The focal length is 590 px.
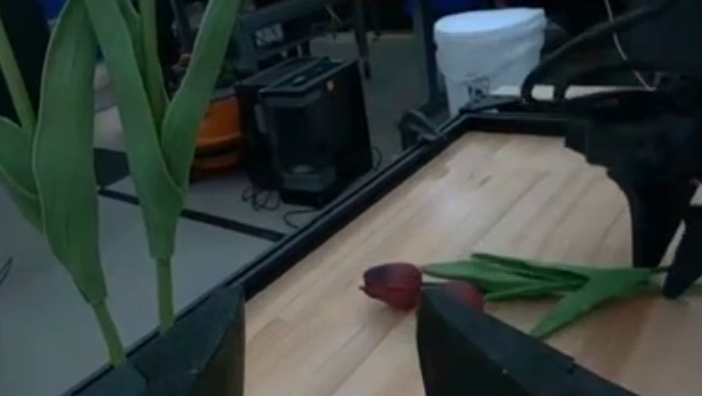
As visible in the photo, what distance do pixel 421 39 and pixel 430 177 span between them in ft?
9.045

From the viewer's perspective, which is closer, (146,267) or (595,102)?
(595,102)

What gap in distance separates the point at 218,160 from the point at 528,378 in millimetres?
2951

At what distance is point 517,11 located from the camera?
2.556m

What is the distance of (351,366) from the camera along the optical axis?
16.11 inches

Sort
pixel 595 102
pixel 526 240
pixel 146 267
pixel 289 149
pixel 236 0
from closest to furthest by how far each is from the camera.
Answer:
pixel 236 0 → pixel 595 102 → pixel 526 240 → pixel 146 267 → pixel 289 149

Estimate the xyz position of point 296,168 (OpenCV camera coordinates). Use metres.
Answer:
(-0.247, -0.132, 2.609)

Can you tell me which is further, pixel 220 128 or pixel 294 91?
pixel 220 128

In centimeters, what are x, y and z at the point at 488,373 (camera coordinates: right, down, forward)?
(1.8, 2.3, 7.9)

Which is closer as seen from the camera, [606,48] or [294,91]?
[606,48]

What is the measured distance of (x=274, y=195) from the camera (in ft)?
8.880

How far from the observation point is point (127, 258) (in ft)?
7.718

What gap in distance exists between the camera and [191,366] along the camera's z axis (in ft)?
0.233

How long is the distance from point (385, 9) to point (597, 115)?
12.611ft

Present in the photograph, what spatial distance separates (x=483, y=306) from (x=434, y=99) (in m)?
2.952

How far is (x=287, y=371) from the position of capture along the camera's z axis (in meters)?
0.414

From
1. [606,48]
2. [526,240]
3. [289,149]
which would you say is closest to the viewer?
[606,48]

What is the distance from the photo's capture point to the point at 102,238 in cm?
257.8

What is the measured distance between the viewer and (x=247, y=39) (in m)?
3.451

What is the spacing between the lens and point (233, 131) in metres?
2.836

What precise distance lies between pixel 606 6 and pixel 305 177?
60.35 inches

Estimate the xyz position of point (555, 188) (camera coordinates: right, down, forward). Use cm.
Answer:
(20.0, -0.9, 60.3)

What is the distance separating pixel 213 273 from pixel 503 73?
140.3 cm
